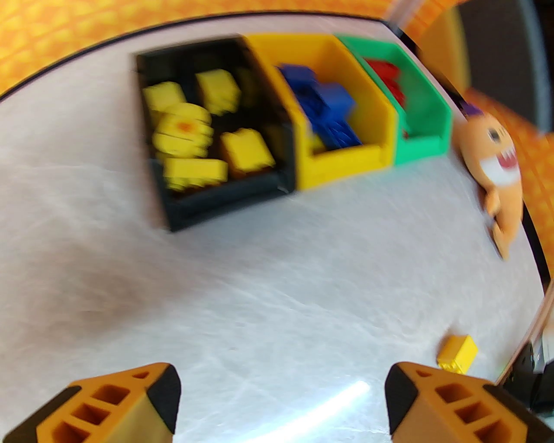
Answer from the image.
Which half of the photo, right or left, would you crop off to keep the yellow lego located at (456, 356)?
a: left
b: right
a
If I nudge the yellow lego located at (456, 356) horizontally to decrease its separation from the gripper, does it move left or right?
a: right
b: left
b
